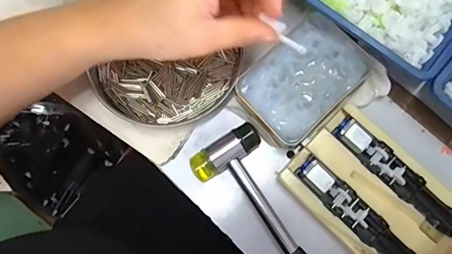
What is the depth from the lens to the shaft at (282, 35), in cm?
26.7
